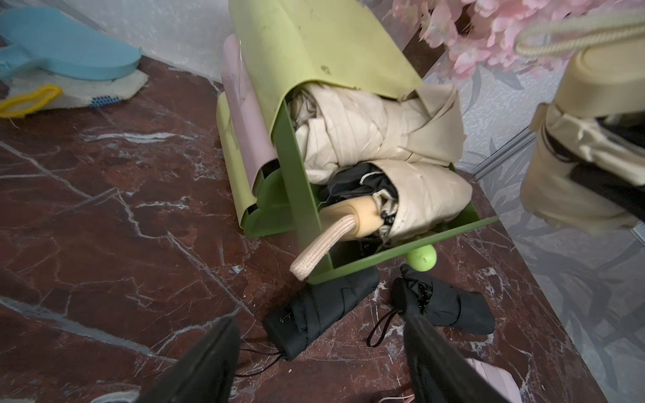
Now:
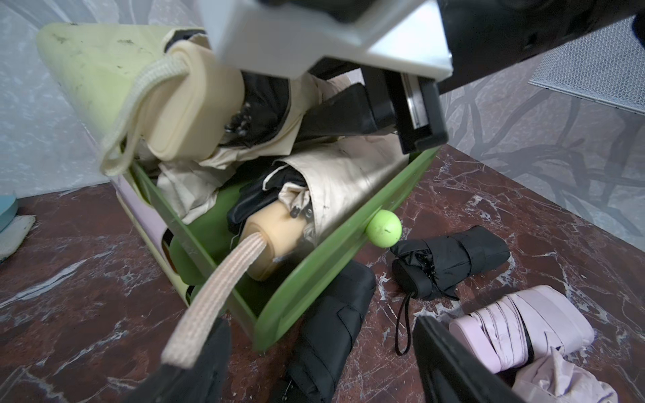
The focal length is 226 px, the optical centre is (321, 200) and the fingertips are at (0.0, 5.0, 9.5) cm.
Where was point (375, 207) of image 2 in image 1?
[431, 241]
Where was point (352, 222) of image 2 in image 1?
[414, 243]
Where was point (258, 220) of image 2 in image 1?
[355, 206]
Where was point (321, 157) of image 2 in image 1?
[410, 183]
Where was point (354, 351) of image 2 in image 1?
[338, 322]
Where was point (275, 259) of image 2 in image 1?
[354, 237]
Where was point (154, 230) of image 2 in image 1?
[257, 155]
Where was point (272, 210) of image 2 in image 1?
[367, 203]
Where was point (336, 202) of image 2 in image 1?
[409, 221]
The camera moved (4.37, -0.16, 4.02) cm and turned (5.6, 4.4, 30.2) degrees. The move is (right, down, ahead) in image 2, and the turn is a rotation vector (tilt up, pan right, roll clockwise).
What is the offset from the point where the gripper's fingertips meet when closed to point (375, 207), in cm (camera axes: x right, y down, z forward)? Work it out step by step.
Same point in image 1: (431, 241)
Lens distortion: small
Without the rotation = (431, 241) rotated by (-5.6, -4.4, -30.2) degrees = (423, 206)
Parallax in x = 423 − 375 = 48 px
Pixels from centre = 423 − 321 = 102 px
Depth = (focal length × move right − pixels from centre × move ahead) / parallax = (226 × 4.37 − 102 × 4.02) / 48 = (987.62 − 410.04) / 48 = 577.58 / 48 = 12.0 cm
Right of the camera = (x − centre x) × depth / focal length = (375 − 321) × 12.0 / 226 = 2.9 cm
Down from the camera = (y − centre y) × depth / focal length = (207 − 200) × 12.0 / 226 = 0.4 cm
Offset = (right, down, depth) − fingertips = (2.9, 0.4, 12.0) − (0.0, 5.0, 9.5) = (2.9, -4.6, 2.5) cm
Would the fingertips close on that exact spot? no
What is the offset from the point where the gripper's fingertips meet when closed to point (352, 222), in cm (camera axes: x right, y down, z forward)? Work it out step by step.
Same point in image 1: (414, 243)
Lens distortion: small
Without the rotation = (414, 243) rotated by (-5.6, -4.4, -30.2) degrees = (410, 216)
Parallax in x = 410 − 352 = 58 px
Pixels from centre = 410 − 321 = 89 px
Depth = (focal length × move right − pixels from centre × move ahead) / parallax = (226 × 4.37 − 89 × 4.02) / 58 = (987.62 − 357.78) / 58 = 629.84 / 58 = 10.9 cm
Right of the camera = (x − centre x) × depth / focal length = (352 − 321) × 10.9 / 226 = 1.5 cm
Down from the camera = (y − centre y) × depth / focal length = (222 − 200) × 10.9 / 226 = 1.1 cm
Offset = (right, down, depth) − fingertips = (1.5, 1.1, 10.9) − (0.0, 5.0, 9.5) = (1.5, -3.9, 1.4) cm
Would the fingertips close on that exact spot? no
